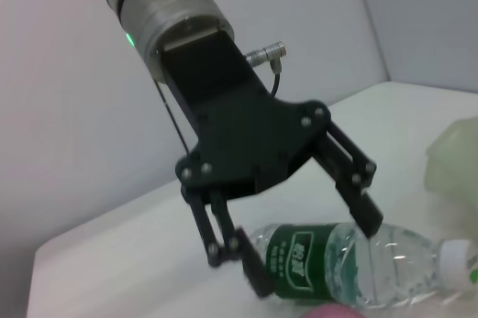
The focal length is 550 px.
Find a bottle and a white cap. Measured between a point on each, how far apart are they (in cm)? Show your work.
Bottle: pixel (329, 262), depth: about 39.3 cm
White cap: pixel (458, 256), depth: about 35.6 cm
Offset across the image: about 8.0 cm
Depth offset = 39.3 - 35.6 = 3.7 cm
Distance = sqrt(offset across the image^2 + depth offset^2) = sqrt(8.0^2 + 3.7^2) = 8.8 cm
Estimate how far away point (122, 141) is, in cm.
83.3
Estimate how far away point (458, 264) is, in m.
0.355
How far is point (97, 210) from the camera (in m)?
0.836
